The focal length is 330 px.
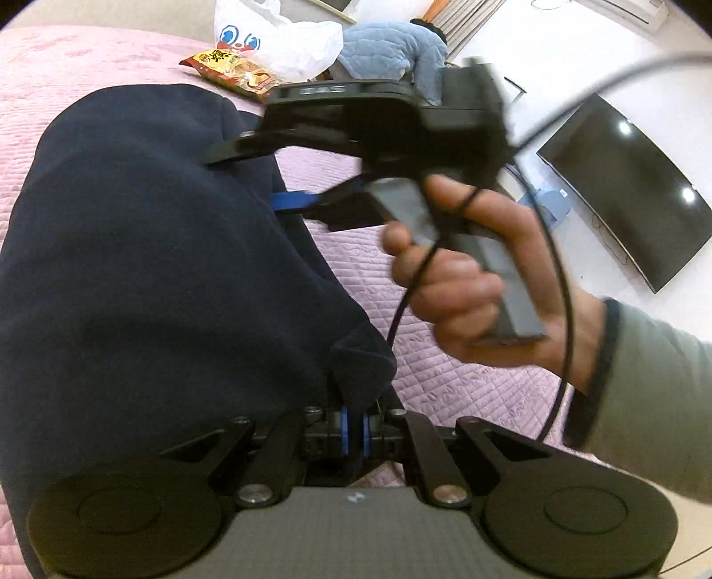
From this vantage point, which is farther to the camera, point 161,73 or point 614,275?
point 614,275

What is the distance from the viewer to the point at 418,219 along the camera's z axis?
0.535 ft

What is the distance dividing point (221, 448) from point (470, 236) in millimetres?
141

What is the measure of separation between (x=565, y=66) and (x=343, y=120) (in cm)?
213.5

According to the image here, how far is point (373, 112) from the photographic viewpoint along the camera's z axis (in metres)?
0.138

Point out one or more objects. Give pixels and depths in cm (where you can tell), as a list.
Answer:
- pink bedspread (445, 379): 31.8 cm
- navy garment (147, 276)

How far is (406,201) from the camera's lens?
0.166m

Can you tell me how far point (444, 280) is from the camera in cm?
14.8

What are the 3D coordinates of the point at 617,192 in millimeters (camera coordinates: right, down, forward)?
(1283, -605, 1171)

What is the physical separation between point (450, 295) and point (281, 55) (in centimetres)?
82.6

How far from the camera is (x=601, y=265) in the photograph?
1358 millimetres

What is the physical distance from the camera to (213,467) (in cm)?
6.7

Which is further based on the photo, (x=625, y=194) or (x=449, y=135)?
(x=625, y=194)

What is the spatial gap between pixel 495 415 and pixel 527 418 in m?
0.077

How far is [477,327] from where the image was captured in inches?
5.63

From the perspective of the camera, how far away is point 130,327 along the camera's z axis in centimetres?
10.8

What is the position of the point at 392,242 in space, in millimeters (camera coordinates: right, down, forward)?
(18, -37, 161)

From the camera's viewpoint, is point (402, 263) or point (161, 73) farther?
point (161, 73)
